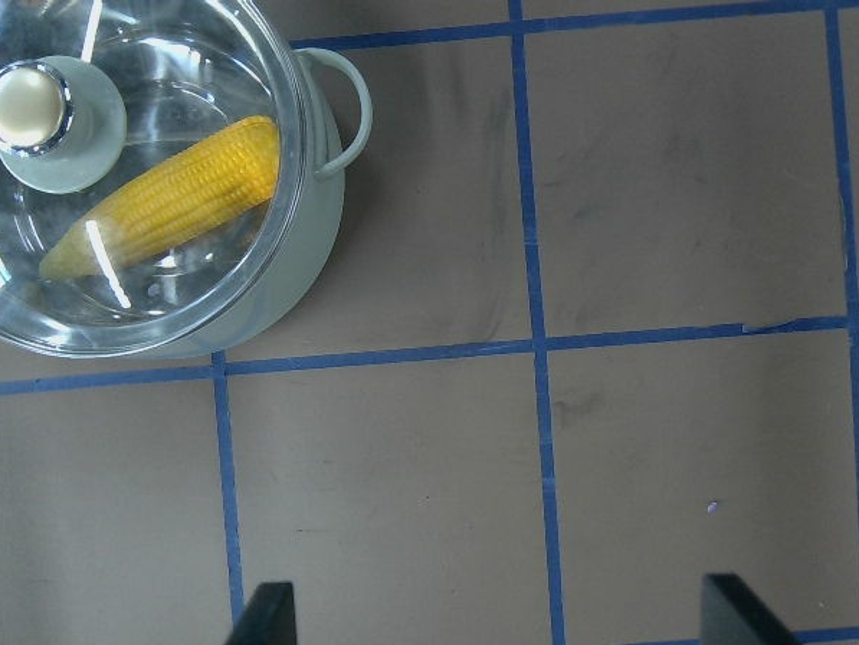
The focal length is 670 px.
Can you tell me how I should move the hand, sideways, vertically and forward or back, to get to the corn near (225, 176)? The fingertips need to go 147 mm left, 139 mm up and 263 mm forward.
To center the gripper on the lid near (144, 136), go left or right? Should be left.
Advance the TCP 200 mm along its approach direction: would it remain short of the lid near (144, 136)? Write 1 for yes and 0 for no. 1
To aim straight at the lid near (144, 136), how far up or down in the end effector's frame should the gripper travel? Around 172 mm up, I think.
